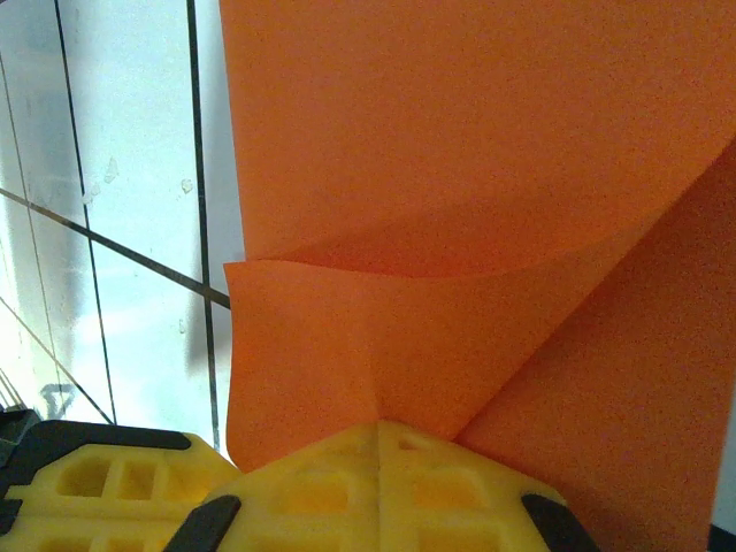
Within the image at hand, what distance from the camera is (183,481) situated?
0.395ft

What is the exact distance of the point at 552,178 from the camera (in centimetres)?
6.1

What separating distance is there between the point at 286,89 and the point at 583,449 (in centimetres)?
8.4

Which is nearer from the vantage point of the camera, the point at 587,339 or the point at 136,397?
the point at 587,339

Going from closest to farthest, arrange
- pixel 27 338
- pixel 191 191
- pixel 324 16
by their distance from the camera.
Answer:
1. pixel 324 16
2. pixel 191 191
3. pixel 27 338

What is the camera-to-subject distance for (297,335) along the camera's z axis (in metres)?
0.10

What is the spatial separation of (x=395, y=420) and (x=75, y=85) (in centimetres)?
17.8

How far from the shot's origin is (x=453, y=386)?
7.7cm

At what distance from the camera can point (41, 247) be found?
255 millimetres

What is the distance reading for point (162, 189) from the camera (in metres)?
0.14

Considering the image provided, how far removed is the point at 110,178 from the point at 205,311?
0.07 meters

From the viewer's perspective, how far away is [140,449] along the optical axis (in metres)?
0.12

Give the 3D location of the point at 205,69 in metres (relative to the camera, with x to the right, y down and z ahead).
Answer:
(-0.040, -0.053, 0.112)

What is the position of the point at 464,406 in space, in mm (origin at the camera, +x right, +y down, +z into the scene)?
(16, 21, 76)

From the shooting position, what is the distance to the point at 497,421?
2.87 inches

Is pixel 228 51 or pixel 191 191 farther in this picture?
pixel 191 191

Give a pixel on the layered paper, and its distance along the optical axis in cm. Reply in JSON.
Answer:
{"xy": [460, 138], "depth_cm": 6.9}

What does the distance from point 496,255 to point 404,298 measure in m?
0.02
